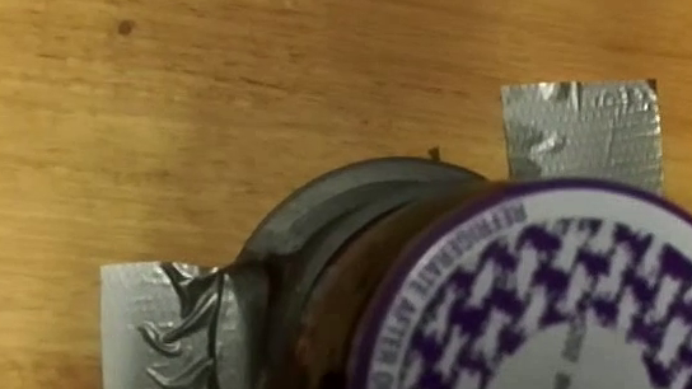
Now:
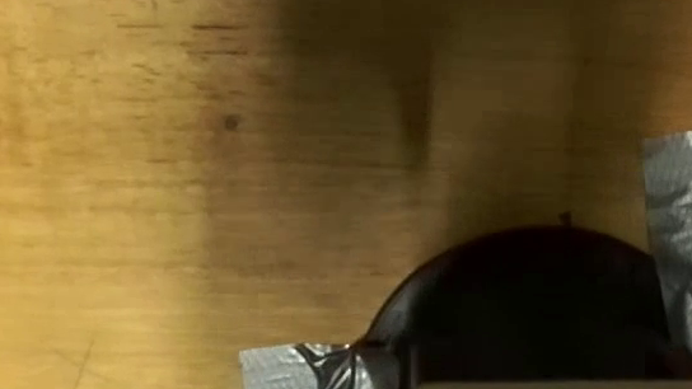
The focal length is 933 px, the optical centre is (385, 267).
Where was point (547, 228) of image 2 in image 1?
[418, 161]
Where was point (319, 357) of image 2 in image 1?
[186, 279]
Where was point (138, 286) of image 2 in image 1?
[4, 183]
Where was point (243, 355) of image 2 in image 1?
[105, 270]
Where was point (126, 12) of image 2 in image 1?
out of view
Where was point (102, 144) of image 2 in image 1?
out of view
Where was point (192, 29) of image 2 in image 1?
out of view
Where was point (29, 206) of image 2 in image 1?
out of view
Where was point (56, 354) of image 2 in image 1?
out of view
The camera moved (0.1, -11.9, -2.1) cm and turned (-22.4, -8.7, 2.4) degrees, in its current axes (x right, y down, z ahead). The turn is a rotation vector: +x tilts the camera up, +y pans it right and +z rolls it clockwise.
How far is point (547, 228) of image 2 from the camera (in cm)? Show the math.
In image 1: (418, 161)
Lens distortion: small
Without the rotation = (418, 161) rotated by (22.4, 8.7, -2.4) degrees = (564, -259)
Parallax in y = -259 - 228 = -487 px
Pixels from centre = -259 - 267 = -526 px
Depth = (focal length × move down - pixels from centre × move ahead) / parallax = (933 × (-11.9) - (-526) × (-2.1)) / (-487) = (-11102.7 - 1104.6) / (-487) = -12207.3 / (-487) = 25.1 cm
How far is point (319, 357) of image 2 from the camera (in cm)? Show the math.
In image 1: (186, 279)
Lens distortion: small
Without the rotation = (186, 279) rotated by (22.4, 8.7, -2.4) degrees = (316, -94)
Parallax in y = -94 - 357 = -451 px
Pixels from centre = -94 - 267 = -361 px
Depth = (focal length × move down - pixels from centre × move ahead) / parallax = (933 × (-11.9) - (-361) × (-2.1)) / (-451) = (-11102.7 - 758.1) / (-451) = -11860.8 / (-451) = 26.3 cm
